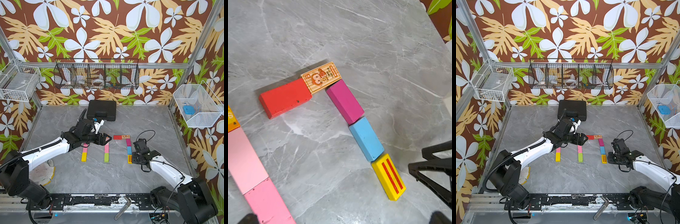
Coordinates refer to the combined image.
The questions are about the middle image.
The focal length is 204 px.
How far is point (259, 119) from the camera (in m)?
0.249
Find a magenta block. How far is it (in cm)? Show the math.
Position in the image: (345, 101)
Opposite edges: (333, 84), (357, 119)
Size in the image = sqrt((357 - 333)^2 + (119 - 84)^2) = 42 px
True size ≈ 6.1 cm
Distance = focal length * true size / size in the image = 204 * 6.1 / 42 = 29.6 cm
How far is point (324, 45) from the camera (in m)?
0.333
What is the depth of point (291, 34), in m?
0.307
